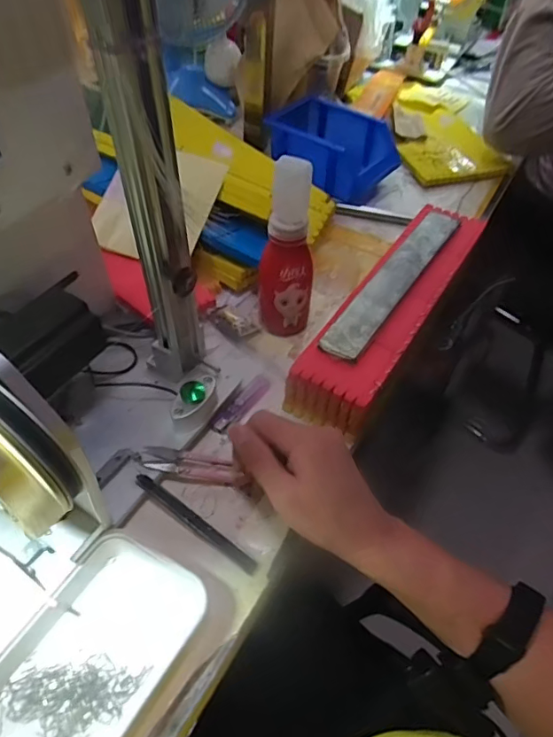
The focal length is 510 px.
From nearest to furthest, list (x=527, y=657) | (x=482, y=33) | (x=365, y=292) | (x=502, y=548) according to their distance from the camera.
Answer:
(x=527, y=657) < (x=365, y=292) < (x=482, y=33) < (x=502, y=548)

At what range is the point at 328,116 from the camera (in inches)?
32.67

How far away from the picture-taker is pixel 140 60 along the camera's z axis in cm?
31.8

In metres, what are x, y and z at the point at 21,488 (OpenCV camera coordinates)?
(-0.144, 0.068, 0.280)

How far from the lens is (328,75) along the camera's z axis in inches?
35.47

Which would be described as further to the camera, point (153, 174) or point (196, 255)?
point (196, 255)

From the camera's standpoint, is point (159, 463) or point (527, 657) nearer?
point (527, 657)

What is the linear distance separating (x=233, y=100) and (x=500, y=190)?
18.61 inches

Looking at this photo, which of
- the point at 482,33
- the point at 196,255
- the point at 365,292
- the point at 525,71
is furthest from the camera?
the point at 482,33

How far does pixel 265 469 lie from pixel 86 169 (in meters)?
0.285

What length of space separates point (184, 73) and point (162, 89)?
70.9 cm

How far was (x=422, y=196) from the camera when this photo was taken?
2.603 ft

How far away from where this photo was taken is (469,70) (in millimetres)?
1111

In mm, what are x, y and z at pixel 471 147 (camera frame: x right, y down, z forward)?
(315, -355, 855)

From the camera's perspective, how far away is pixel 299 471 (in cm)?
38.6

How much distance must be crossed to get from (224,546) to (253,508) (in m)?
0.042

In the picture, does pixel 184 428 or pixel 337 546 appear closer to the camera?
pixel 337 546

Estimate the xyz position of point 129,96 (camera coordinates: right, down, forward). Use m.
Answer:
(-0.089, -0.164, 0.321)

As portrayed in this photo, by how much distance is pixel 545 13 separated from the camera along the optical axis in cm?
74.7

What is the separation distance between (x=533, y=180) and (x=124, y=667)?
39.48 inches

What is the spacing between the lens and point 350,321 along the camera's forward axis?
1.658ft

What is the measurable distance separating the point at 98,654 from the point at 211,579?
9.7 centimetres

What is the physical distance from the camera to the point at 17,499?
0.911 ft
